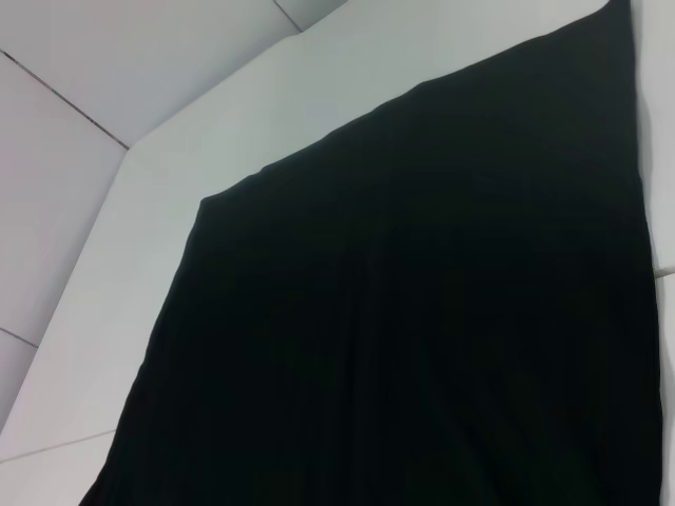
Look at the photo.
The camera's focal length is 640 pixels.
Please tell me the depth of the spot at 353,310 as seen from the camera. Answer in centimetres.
Roughly 50.5 centimetres.

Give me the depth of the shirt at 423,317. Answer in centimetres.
Roughly 45.1 centimetres.

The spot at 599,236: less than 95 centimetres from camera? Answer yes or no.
Yes.

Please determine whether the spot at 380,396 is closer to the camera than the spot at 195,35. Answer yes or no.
Yes.

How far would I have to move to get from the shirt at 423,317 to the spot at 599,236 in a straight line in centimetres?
Roughly 12.9 centimetres.

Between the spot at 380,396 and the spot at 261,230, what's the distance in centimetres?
Roughly 29.6 centimetres.

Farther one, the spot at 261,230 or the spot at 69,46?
The spot at 69,46.

